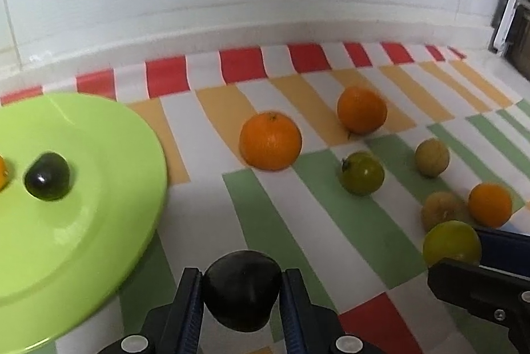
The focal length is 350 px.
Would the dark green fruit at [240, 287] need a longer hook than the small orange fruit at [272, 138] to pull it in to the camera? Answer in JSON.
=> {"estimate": "no"}
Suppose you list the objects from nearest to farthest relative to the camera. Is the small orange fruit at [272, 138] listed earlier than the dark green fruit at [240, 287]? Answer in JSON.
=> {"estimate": "no"}
